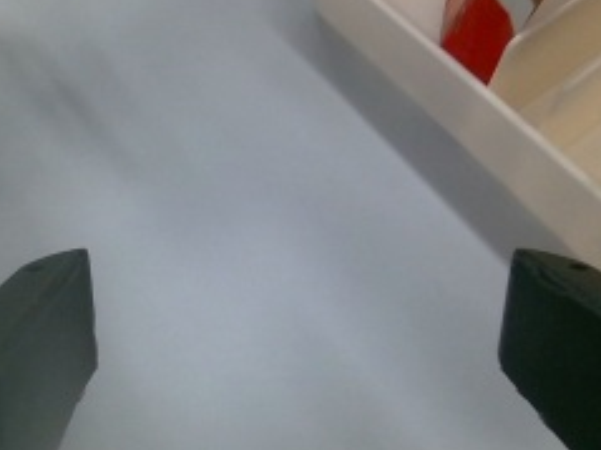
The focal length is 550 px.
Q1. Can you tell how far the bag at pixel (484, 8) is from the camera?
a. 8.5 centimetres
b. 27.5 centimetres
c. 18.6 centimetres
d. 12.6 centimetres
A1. c.

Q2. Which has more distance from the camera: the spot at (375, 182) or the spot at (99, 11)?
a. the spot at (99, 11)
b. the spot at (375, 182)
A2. a.

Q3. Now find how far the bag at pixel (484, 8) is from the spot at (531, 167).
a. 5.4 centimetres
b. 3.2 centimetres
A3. a.

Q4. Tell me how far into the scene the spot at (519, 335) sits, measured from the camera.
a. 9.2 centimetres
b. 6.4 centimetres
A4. a.

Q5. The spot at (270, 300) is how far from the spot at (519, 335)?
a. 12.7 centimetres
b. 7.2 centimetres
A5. a.

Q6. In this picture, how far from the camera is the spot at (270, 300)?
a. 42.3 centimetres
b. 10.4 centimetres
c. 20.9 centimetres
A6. c.

